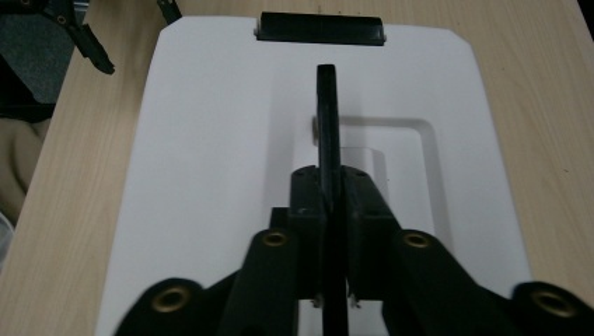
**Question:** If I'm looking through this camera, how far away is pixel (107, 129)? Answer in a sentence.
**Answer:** Pixel (107, 129) sits 29.2 centimeters from the camera.

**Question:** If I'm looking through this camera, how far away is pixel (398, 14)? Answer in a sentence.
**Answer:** Pixel (398, 14) sits 36.2 centimeters from the camera.

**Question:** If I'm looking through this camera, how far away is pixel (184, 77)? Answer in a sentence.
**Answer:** Pixel (184, 77) sits 13.2 centimeters from the camera.

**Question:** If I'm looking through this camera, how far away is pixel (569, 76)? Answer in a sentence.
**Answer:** Pixel (569, 76) sits 34.8 centimeters from the camera.

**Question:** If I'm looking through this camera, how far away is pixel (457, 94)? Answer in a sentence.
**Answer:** Pixel (457, 94) sits 15.6 centimeters from the camera.

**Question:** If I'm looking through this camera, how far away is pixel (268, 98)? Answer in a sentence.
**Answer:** Pixel (268, 98) sits 12.9 centimeters from the camera.

